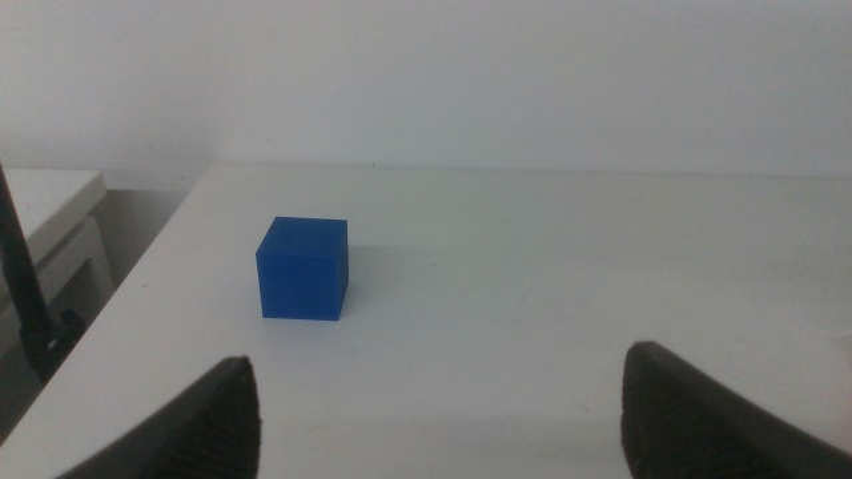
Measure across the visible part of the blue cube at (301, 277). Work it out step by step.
Real size ≈ 6.9 cm
Edges: (299, 318), (304, 219)
Size in the image = sqrt((304 - 299)^2 + (318 - 219)^2) = 99 px
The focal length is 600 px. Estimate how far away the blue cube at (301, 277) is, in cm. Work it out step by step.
Distance = focal length * real size / size in the image = 600 * 6.9 / 99 = 41.8 cm
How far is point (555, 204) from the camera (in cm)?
58.2
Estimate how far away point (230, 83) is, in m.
0.612
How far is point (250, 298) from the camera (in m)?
0.438
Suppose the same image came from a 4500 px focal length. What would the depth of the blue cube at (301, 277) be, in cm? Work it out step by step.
Distance = focal length * real size / size in the image = 4500 * 6.9 / 99 = 313.6 cm
